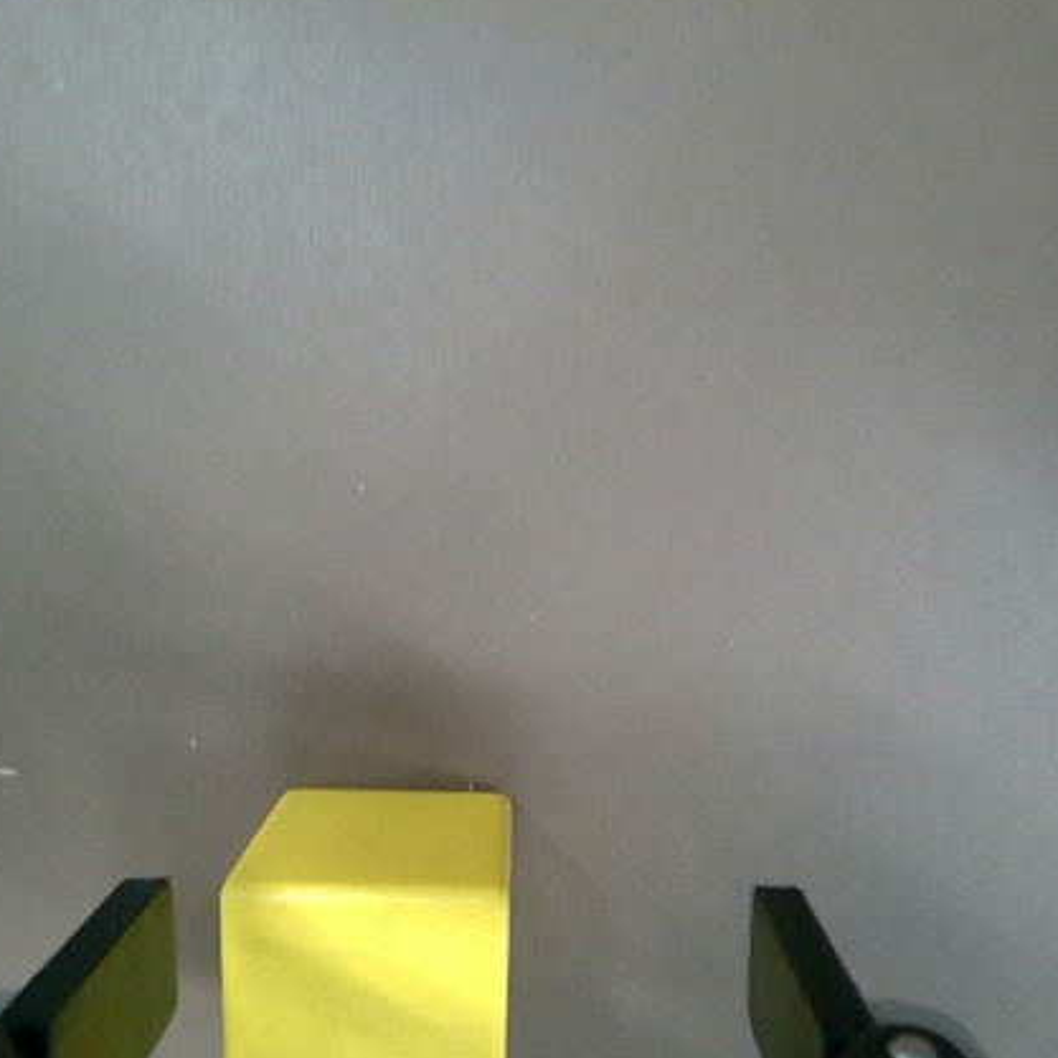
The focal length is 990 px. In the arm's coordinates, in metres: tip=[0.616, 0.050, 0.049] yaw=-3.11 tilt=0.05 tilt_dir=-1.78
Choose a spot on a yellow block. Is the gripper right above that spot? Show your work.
Yellow block: pixel (366, 967)
Going straight down, the gripper lands at: (472, 911)
Offset right in the image ≈ -0.017 m
Offset up in the image ≈ -0.009 m
Image right, in the arm's axes = (cos(yaw), sin(yaw)) = (cos(-3.11), sin(-3.11)) = (-1.000, -0.032)
Image up, in the arm's axes = (-sin(yaw), cos(yaw)) = (0.032, -1.000)
Move = offset right × image right + offset up × image up = -0.017 × (-1.000, -0.032) + (-0.009) × (0.032, -1.000) = (0.017, 0.010) m
New position = tip + move = (0.616, 0.050) + (0.017, 0.010) = (0.633, 0.060) m
Distance to move = √(0.017² + 0.010²) = 0.01972 m
Lined up (within 0.02 m)? 0.01972 < 0.02, so yes
